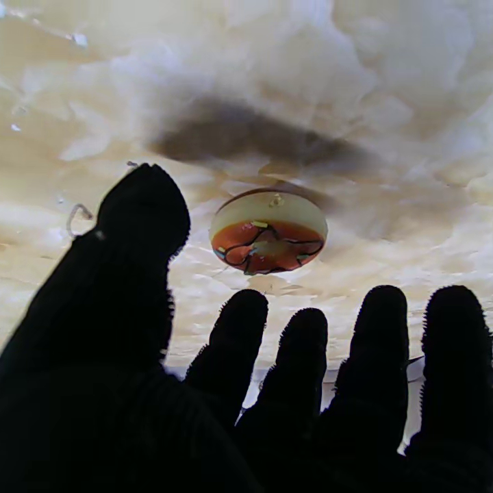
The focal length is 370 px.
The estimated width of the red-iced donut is five centimetres.
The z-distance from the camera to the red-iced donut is fourteen centimetres.
